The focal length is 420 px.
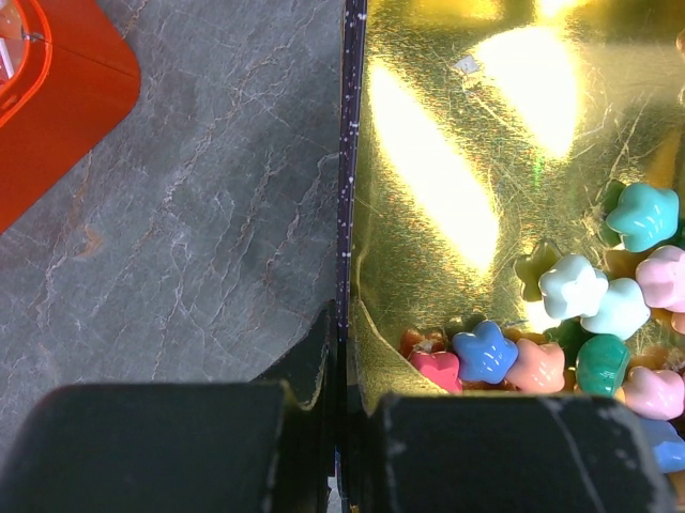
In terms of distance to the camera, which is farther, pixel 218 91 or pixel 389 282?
pixel 218 91

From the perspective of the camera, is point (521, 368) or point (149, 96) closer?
point (521, 368)

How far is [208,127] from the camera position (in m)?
0.20

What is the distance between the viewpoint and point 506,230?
16.1 centimetres

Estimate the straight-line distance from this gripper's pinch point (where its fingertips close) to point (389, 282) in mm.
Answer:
26

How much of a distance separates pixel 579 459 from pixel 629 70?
0.17 metres

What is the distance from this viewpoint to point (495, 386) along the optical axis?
162 millimetres

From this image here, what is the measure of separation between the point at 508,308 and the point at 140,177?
183 millimetres

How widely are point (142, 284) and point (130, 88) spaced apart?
97 millimetres

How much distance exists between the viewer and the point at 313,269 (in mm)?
205

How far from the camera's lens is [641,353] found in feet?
0.54

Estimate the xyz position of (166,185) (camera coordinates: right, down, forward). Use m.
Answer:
(-0.091, -0.036, 0.208)

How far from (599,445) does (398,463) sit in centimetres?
1.5

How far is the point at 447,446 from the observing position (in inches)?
1.23

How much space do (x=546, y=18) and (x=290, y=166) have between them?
11.8cm

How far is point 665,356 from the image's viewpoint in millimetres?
164

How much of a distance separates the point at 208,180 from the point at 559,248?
0.16m

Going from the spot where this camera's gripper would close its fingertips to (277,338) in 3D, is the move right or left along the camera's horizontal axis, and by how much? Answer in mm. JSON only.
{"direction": "left", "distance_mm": 34}

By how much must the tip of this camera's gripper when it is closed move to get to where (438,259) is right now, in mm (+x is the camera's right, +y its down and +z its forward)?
(37, -18, 14)

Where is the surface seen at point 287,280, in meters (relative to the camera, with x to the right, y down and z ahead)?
(-0.030, 0.011, 0.208)

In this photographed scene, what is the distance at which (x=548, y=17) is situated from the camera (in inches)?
5.82

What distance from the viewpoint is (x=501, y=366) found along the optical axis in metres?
0.15

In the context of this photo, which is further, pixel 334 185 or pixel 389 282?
pixel 334 185

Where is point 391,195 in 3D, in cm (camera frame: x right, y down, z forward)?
(1.6, -2.4, 16.1)

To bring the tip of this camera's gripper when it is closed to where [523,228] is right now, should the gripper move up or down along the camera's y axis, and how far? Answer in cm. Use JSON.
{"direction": "up", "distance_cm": 3.0}

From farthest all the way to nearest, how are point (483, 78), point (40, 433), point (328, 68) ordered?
point (328, 68), point (483, 78), point (40, 433)

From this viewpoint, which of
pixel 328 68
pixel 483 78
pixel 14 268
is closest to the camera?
pixel 483 78
